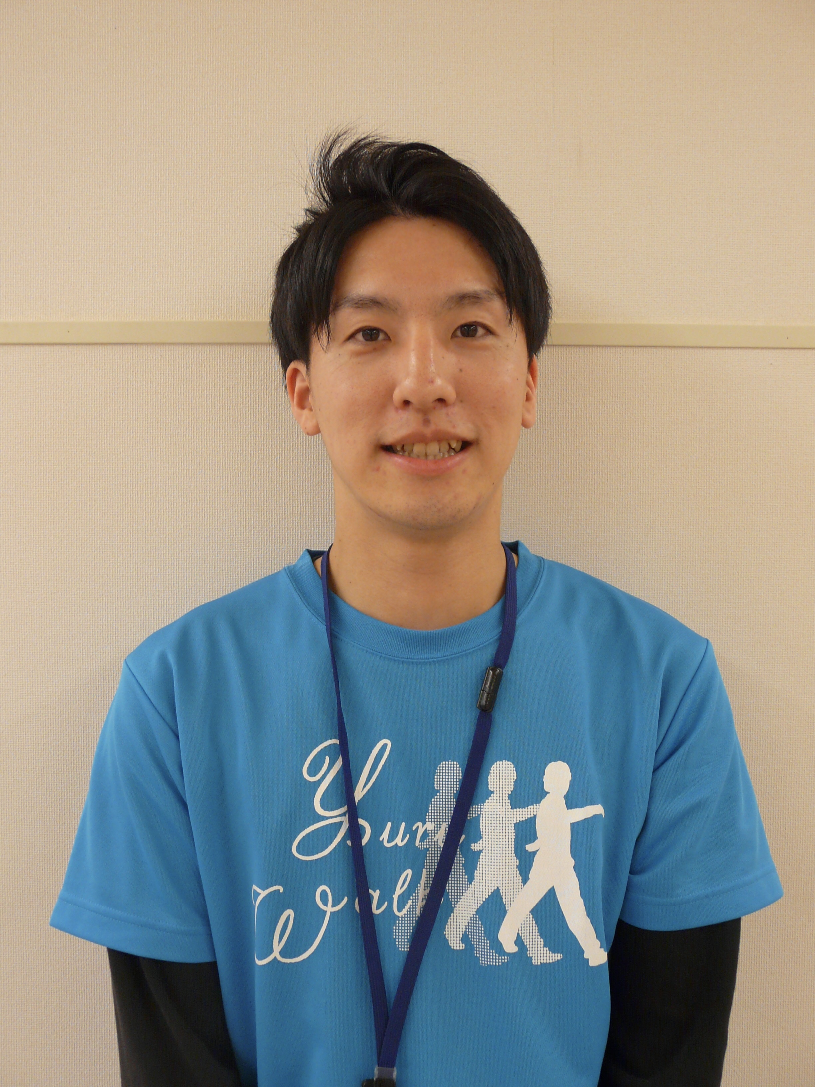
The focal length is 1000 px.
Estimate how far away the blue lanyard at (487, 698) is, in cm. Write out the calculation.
Edges: (503, 546), (362, 1086)
True size: about 41.2 cm
Size in the image = sqrt((503 - 362)^2 + (1086 - 546)^2) = 558 px
Distance from the camera = focal length * true size / size in the image = 1000 * 41.2 / 558 = 73.8 cm
